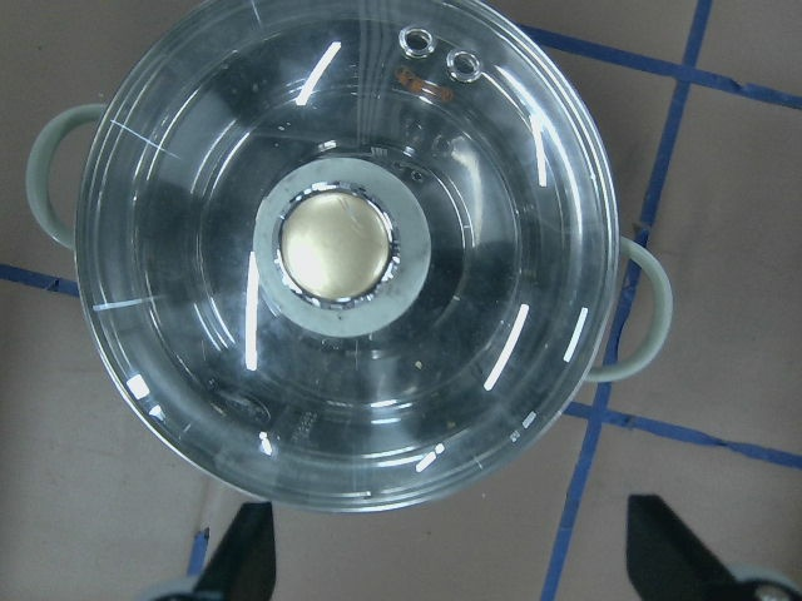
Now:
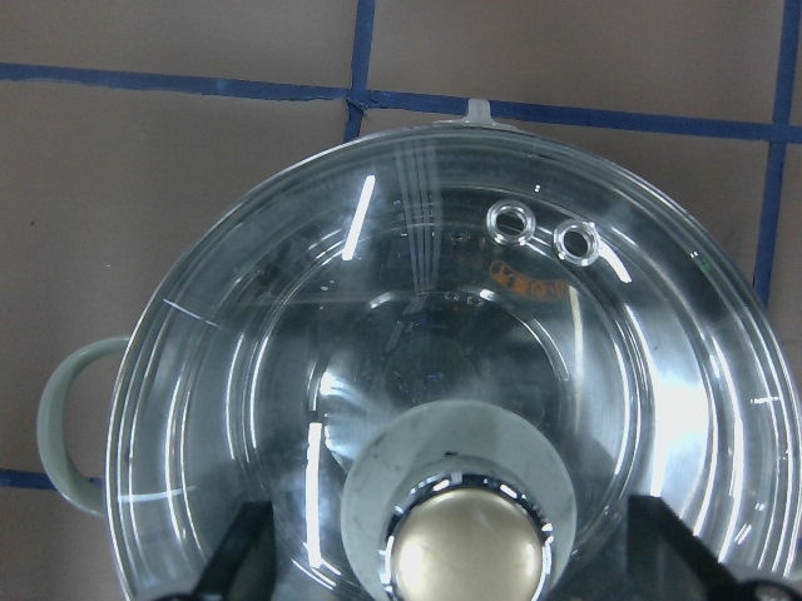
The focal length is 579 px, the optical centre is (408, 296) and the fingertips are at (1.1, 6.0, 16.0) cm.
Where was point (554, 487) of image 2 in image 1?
[415, 234]
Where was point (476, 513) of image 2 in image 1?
[346, 209]
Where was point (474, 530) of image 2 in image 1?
[343, 219]
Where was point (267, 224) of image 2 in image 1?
[240, 27]
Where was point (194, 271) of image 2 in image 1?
[182, 42]
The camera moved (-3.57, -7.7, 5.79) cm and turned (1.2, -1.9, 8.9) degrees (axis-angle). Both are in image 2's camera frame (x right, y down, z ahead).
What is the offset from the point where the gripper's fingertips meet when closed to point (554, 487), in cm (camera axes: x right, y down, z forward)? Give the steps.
Same point in image 1: (415, 234)
Lens distortion: small
Corrected for the turn = (415, 234) rotated by (-1.2, 1.9, -8.9) degrees = (425, 244)
Shift in y = 244 − 487 = -243 px
Pixels from centre = 244 − 296 = -52 px
Depth = (focal length × move down − pixels from centre × move ahead) ÷ shift = (579 × (-7.7) − (-52) × 5.79) ÷ (-243) = (-4458.3 − (-301.08)) ÷ (-243) = -4157.22 ÷ (-243) = 17.1 cm
Right of the camera = (x − centre x) × depth ÷ focal length = (554 − 408) × 17.1 ÷ 579 = 4.3 cm
Down from the camera = (y − centre y) × depth ÷ focal length = (487 − 296) × 17.1 ÷ 579 = 5.6 cm
Offset = (right, down, depth) − fingertips = (4.3, 5.6, 17.1) − (1.1, 6.0, 16.0) = (3.2, -0.4, 1.1) cm
Between the fingers? maybe
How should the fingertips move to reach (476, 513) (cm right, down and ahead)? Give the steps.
Same point in image 1: (346, 209)
Lens distortion: small
Corrected for the turn = (346, 209) rotated by (-1.2, 1.9, -8.9) degrees = (354, 231)
Shift in y = 231 − 513 = -282 px
Pixels from centre = 231 − 296 = -65 px
Depth = (focal length × move down − pixels from centre × move ahead) ÷ shift = (579 × (-7.7) − (-65) × 5.79) ÷ (-282) = (-4458.3 − (-376.35)) ÷ (-282) = -4081.95 ÷ (-282) = 14.5 cm
Right of the camera = (x − centre x) × depth ÷ focal length = (476 − 408) × 14.5 ÷ 579 = 1.7 cm
Down from the camera = (y − centre y) × depth ÷ focal length = (513 − 296) × 14.5 ÷ 579 = 5.4 cm
Offset = (right, down, depth) − fingertips = (1.7, 5.4, 14.5) − (1.1, 6.0, 16.0) = (0.6, -0.6, -1.5) cm
Between the fingers? yes
